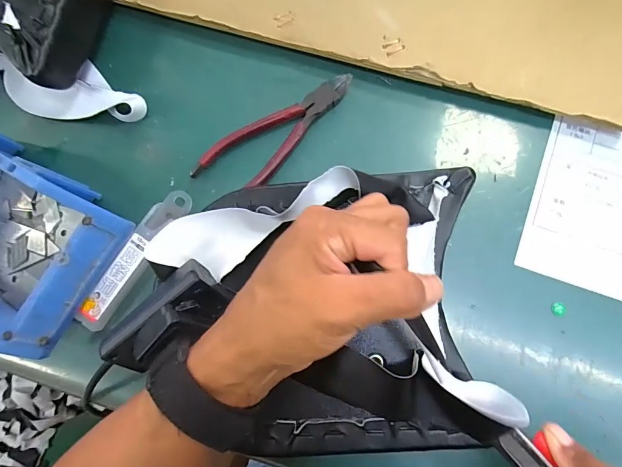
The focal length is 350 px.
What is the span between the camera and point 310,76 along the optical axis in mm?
304

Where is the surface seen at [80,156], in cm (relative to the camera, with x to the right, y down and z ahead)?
(-20.1, -6.7, 30.7)

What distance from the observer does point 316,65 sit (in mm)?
303

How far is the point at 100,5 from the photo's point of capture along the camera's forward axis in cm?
31.5

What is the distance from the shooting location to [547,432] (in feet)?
0.62

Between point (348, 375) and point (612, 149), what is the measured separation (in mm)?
277

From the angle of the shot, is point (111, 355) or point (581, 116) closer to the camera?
point (111, 355)

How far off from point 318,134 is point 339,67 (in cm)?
6.0

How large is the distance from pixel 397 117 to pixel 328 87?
0.07 meters

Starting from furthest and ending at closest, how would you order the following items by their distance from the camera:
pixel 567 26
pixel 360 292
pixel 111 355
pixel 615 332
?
pixel 567 26 > pixel 615 332 > pixel 111 355 > pixel 360 292

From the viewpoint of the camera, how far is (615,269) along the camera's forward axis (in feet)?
0.89

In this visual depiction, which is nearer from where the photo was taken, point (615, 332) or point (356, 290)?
point (356, 290)

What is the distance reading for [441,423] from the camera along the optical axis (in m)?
0.21

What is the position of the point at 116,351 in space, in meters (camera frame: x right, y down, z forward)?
(-0.111, 0.067, 0.200)

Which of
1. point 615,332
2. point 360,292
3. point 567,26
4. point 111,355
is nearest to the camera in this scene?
point 360,292

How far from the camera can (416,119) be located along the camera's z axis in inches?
11.85

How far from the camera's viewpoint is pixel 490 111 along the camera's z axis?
0.959 feet

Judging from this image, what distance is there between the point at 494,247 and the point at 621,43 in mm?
193

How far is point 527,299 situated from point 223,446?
0.776 ft

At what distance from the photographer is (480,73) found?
286mm

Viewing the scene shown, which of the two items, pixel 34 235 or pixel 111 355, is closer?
pixel 111 355

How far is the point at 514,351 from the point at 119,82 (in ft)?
1.31

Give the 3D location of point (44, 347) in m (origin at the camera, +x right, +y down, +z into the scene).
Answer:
(-0.194, 0.083, 0.255)
